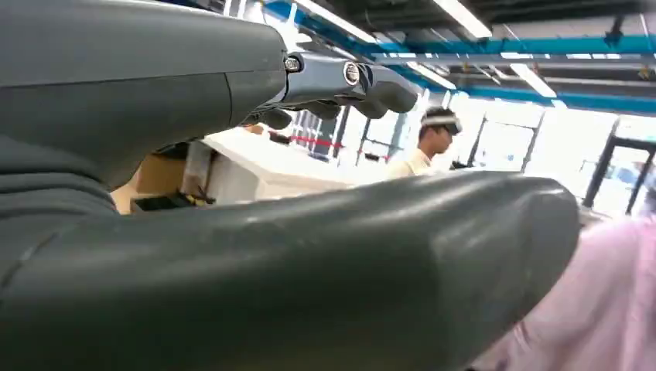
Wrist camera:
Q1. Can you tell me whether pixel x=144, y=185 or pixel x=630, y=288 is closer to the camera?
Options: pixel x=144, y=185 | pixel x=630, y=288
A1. pixel x=630, y=288

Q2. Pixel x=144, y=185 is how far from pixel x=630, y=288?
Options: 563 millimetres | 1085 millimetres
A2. 1085 millimetres

